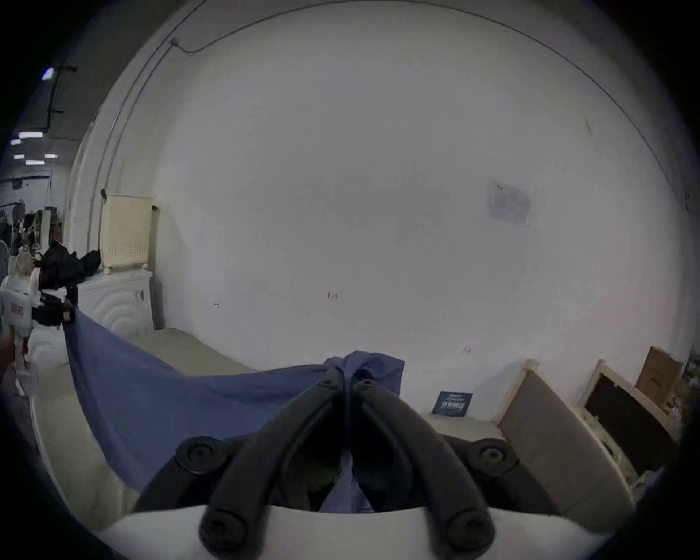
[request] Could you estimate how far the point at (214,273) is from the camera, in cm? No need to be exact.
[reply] Approx. 94 centimetres
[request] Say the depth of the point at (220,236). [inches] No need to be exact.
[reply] Approx. 36 inches
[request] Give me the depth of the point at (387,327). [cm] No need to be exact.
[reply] Approx. 82 centimetres
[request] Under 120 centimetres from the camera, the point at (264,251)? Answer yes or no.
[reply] Yes
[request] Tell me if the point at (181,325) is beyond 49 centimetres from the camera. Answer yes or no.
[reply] Yes
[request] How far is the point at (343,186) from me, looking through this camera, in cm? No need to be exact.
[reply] Approx. 77 centimetres
